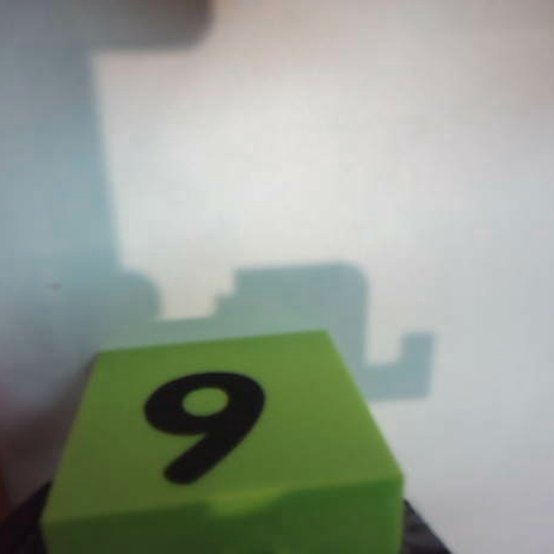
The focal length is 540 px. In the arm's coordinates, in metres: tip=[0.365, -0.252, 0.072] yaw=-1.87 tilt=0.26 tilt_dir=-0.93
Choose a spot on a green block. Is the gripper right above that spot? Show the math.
Green block: at (227, 456)
Going straight down, the gripper lands at: (211, 407)
Error right in the picture ≈ 0.002 m
Error up in the picture ≈ 0.015 m (measured in the arm's xy plane; from this camera angle, the point appears below the landing spot)
Picture right, in the arm's axes = (cos(yaw), sin(yaw)) = (cos(-1.87), sin(-1.87)) = (-0.295, -0.956)
Picture up, in the arm's axes = (-sin(yaw), cos(yaw)) = (0.956, -0.295)
Move = error right × picture right + error up × picture up = 0.002 × (-0.295, -0.956) + 0.015 × (0.956, -0.295) = (0.014, -0.006) m
Target = tip + move = (0.365, -0.252) + (0.014, -0.006) = (0.379, -0.258) m
Length of the move = √(0.014² + (-0.006)²) = 0.015 m
Lined up (within 0.02 m)? 0.015 < 0.02, so yes
